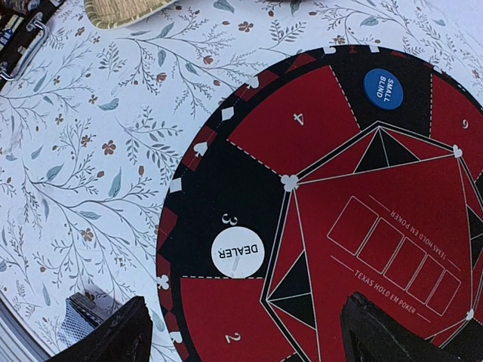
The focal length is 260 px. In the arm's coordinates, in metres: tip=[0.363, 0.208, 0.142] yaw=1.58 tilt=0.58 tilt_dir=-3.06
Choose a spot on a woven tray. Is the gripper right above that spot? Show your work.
Woven tray: at (108, 14)
Where the gripper would land: (251, 258)
Offset right in the picture ≈ -0.168 m
Offset up in the picture ≈ 0.281 m
Picture right, in the arm's axes = (cos(yaw), sin(yaw)) = (cos(1.58), sin(1.58)) = (-0.009, 1.000)
Picture up, in the arm's axes = (-sin(yaw), cos(yaw)) = (-1.000, -0.009)
Move = offset right × picture right + offset up × picture up = -0.168 × (-0.009, 1.000) + 0.281 × (-1.000, -0.009) = (-0.279, -0.171) m
New position = tip + move = (0.363, 0.208) + (-0.279, -0.171) = (0.084, 0.037) m
Distance to move = √((-0.279)² + (-0.171)²) = 0.327 m
Lined up (within 0.02 m)? 0.327 ≥ 0.02, so no
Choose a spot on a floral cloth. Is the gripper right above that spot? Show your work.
Floral cloth: at (101, 118)
Where the gripper would land: (251, 258)
Offset right in the picture ≈ -0.161 m
Offset up in the picture ≈ 0.143 m
Picture right, in the arm's axes = (cos(yaw), sin(yaw)) = (cos(1.58), sin(1.58)) = (-0.009, 1.000)
Picture up, in the arm's axes = (-sin(yaw), cos(yaw)) = (-1.000, -0.009)
Move = offset right × picture right + offset up × picture up = -0.161 × (-0.009, 1.000) + 0.143 × (-1.000, -0.009) = (-0.142, -0.162) m
New position = tip + move = (0.363, 0.208) + (-0.142, -0.162) = (0.221, 0.046) m
Distance to move = √((-0.142)² + (-0.162)²) = 0.215 m
Lined up (within 0.02 m)? 0.215 ≥ 0.02, so no
